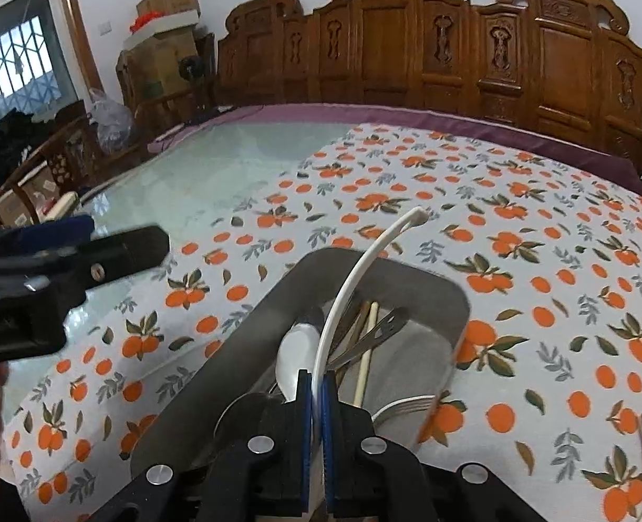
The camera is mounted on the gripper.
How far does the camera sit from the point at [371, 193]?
40.3 centimetres.
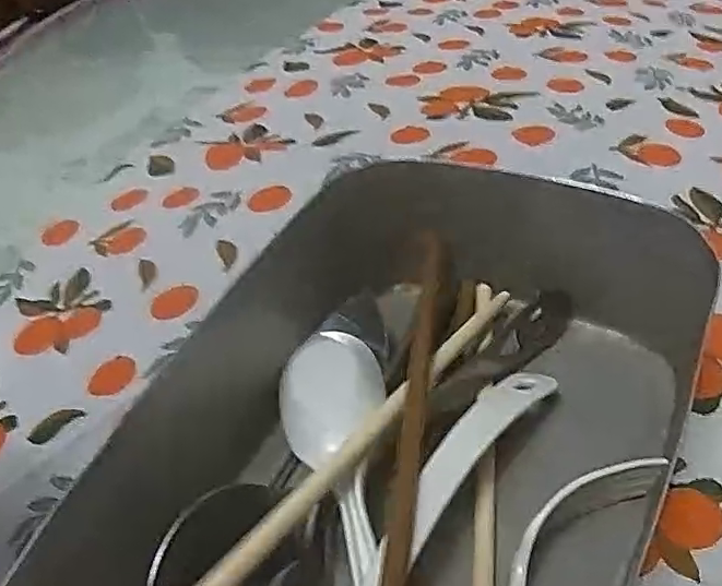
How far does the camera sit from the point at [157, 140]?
40.4 centimetres.
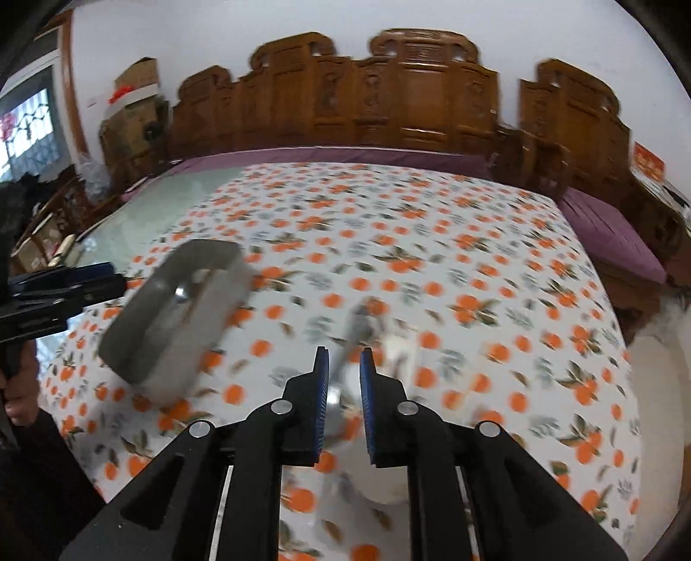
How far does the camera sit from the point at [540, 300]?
27.5 centimetres.
